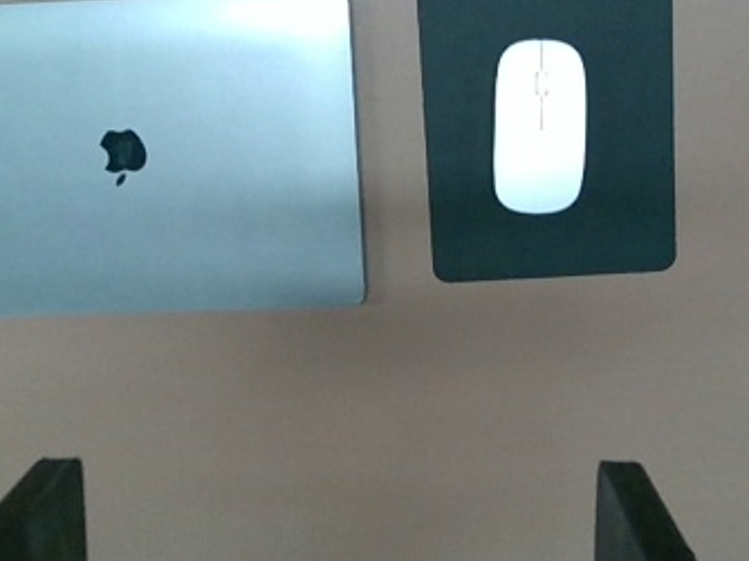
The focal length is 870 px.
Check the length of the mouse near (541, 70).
Roughly 4.6 inches

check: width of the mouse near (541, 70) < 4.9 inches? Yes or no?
Yes

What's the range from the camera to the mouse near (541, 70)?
Roughly 22.2 inches

